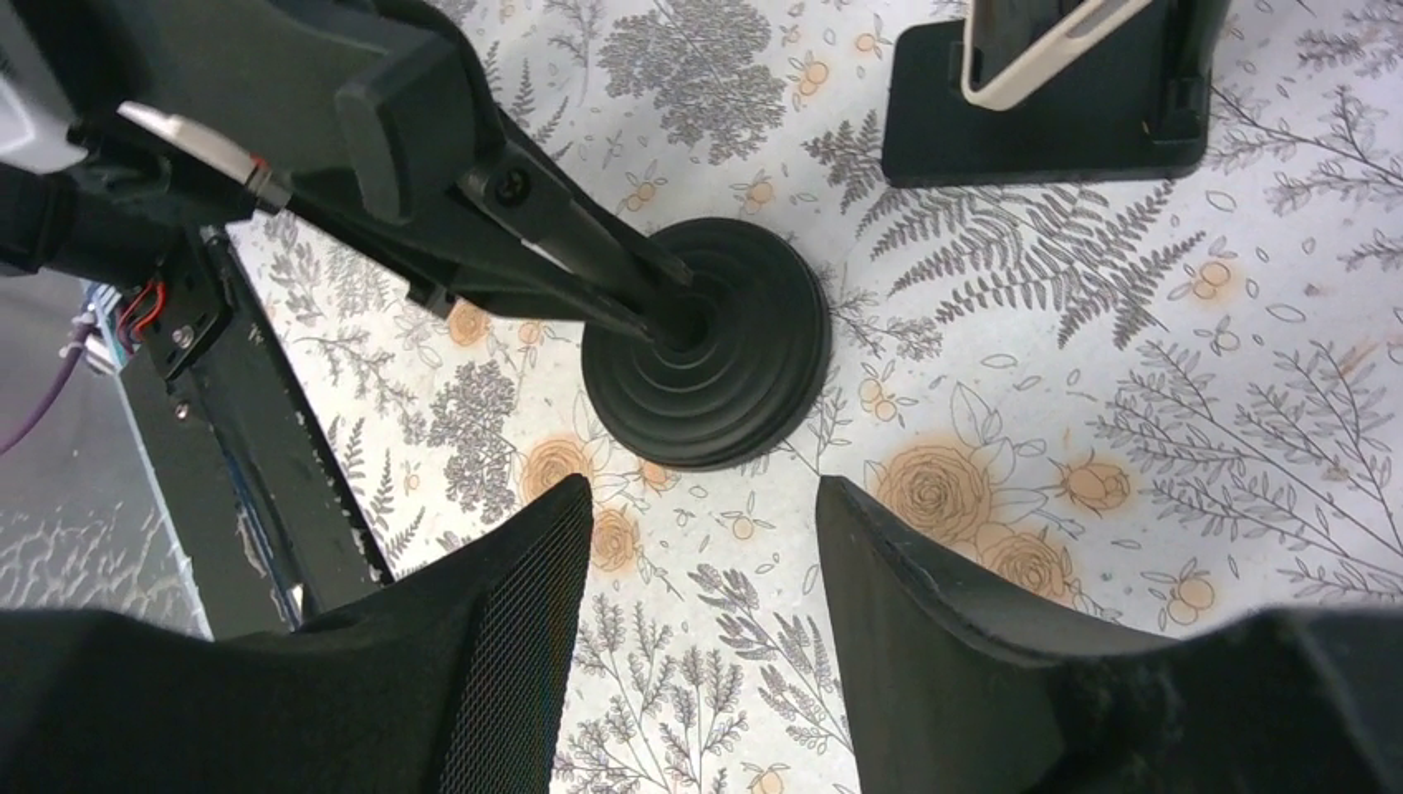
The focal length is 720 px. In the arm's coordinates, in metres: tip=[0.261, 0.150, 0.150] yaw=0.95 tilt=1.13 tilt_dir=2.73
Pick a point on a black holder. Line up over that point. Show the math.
Black holder: pixel (1112, 119)
Where the gripper would land: (859, 524)
Gap right in the image ≈ 0.103 m
Gap up in the image ≈ 0.144 m
Image right, in the arm's axes = (cos(yaw), sin(yaw)) = (cos(0.95), sin(0.95)) = (0.582, 0.813)
Image up, in the arm's axes = (-sin(yaw), cos(yaw)) = (-0.813, 0.582)
Move = gap right × image right + gap up × image up = 0.103 × (0.582, 0.813) + 0.144 × (-0.813, 0.582) = (-0.057, 0.168) m
Target = tip + move = (0.261, 0.150) + (-0.057, 0.168) = (0.204, 0.318) m
Distance to move = √((-0.057)² + 0.168²) = 0.177 m
Lined up to begin with (within 0.02 m)? 0.177 ≥ 0.02, so no
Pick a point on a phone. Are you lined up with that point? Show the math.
Phone: pixel (1024, 33)
Where the gripper would land: (859, 524)
Gap right in the image ≈ 0.073 m
Gap up in the image ≈ 0.128 m
Image right, in the arm's axes = (cos(yaw), sin(yaw)) = (cos(0.95), sin(0.95)) = (0.582, 0.813)
Image up, in the arm's axes = (-sin(yaw), cos(yaw)) = (-0.813, 0.582)
Move = gap right × image right + gap up × image up = 0.073 × (0.582, 0.813) + 0.128 × (-0.813, 0.582) = (-0.062, 0.134) m
Target = tip + move = (0.261, 0.150) + (-0.062, 0.134) = (0.199, 0.284) m
Distance to move = √((-0.062)² + 0.134²) = 0.148 m
Lined up (within 0.02 m)? 0.148 ≥ 0.02, so no
